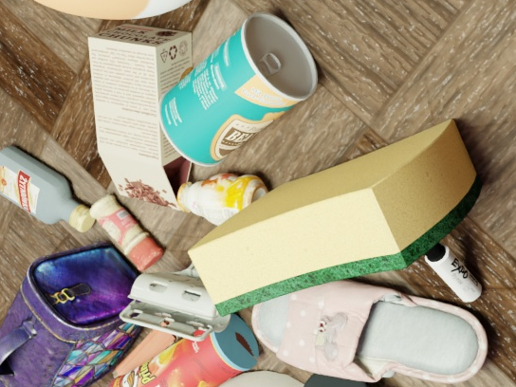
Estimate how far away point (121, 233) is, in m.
1.128
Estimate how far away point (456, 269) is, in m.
0.858
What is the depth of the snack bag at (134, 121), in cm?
103.0
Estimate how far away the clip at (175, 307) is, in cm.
106.1
